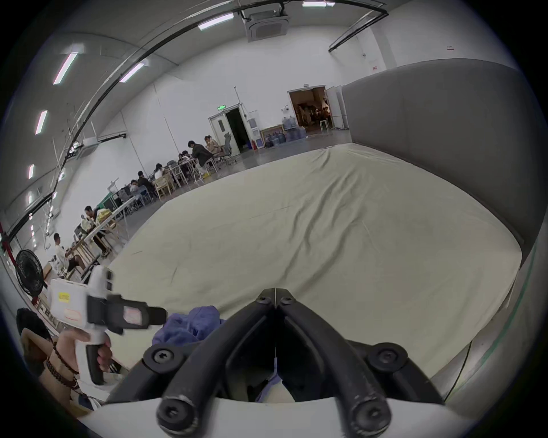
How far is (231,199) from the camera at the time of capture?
33.95 inches

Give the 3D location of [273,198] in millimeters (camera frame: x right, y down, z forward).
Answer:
(-3, -94, 718)

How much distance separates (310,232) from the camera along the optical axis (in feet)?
1.488

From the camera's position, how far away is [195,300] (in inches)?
14.05

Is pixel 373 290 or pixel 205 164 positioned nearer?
pixel 373 290

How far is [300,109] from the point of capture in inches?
245.45

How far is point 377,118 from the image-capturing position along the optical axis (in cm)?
72.9

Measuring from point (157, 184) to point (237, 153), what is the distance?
142.94 inches

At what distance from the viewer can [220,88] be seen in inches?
198.31

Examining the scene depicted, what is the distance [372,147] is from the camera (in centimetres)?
93.3

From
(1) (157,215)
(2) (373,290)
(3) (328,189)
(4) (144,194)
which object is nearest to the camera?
(2) (373,290)

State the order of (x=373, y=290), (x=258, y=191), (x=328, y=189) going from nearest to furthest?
(x=373, y=290) → (x=328, y=189) → (x=258, y=191)

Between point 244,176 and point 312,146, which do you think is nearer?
point 244,176

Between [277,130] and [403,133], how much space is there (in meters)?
6.136

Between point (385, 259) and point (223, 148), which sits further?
point (223, 148)

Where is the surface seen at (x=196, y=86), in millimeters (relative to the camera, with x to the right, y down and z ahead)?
(-3295, -5614, 4835)

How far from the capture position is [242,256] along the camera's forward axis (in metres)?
0.455

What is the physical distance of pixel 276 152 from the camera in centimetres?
470.8

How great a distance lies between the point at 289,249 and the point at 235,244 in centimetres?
18.9

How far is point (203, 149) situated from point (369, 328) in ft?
16.706

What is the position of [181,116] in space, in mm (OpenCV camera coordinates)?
(-4051, -4512, 5468)

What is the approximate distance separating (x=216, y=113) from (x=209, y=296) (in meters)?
7.369

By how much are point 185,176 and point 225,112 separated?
3168mm
